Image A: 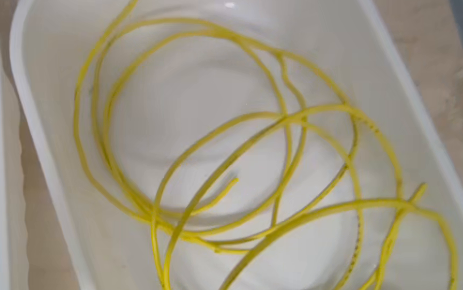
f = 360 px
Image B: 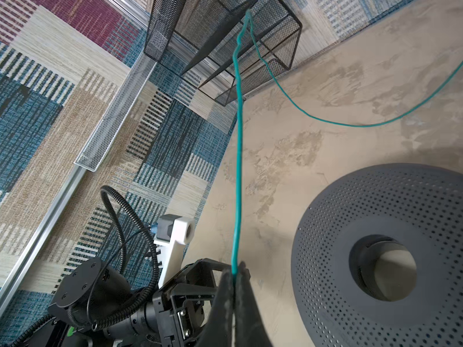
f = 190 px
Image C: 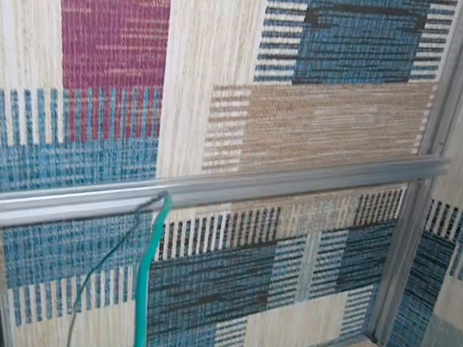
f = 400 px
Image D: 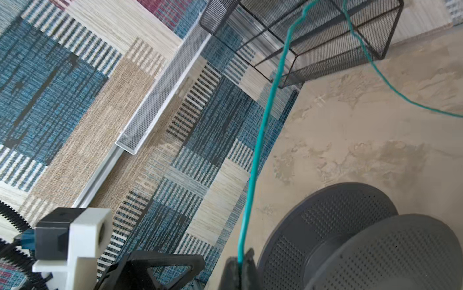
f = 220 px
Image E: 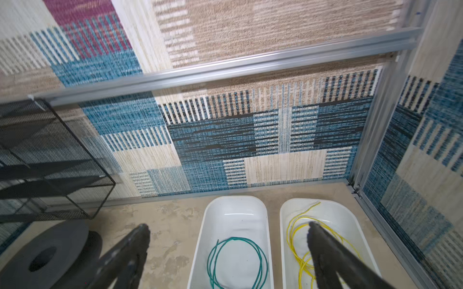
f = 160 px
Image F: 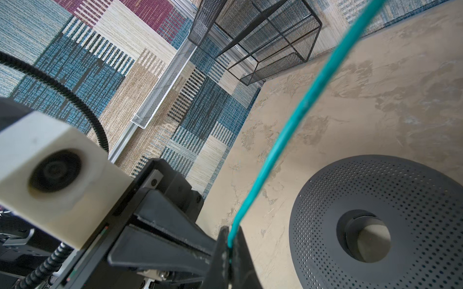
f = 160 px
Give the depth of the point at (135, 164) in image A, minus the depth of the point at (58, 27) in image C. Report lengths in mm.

-226 mm

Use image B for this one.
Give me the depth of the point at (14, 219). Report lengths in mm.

526 mm

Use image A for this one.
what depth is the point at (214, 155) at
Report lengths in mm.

217 mm

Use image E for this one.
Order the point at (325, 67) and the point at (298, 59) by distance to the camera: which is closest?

the point at (298, 59)

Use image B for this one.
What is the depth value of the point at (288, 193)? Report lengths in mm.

403 mm

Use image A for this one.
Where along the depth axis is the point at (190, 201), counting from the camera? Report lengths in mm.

207 mm

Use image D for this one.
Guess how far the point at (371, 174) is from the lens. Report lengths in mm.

385 mm

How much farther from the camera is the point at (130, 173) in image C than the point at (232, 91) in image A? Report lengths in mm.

316 mm

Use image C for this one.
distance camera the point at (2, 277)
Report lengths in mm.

481 mm

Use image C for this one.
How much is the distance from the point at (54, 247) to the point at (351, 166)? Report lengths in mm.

485 mm

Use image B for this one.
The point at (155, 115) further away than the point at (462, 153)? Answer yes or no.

yes

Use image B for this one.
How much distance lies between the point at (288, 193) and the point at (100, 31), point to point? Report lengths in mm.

738 mm

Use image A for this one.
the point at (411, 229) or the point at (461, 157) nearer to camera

the point at (411, 229)

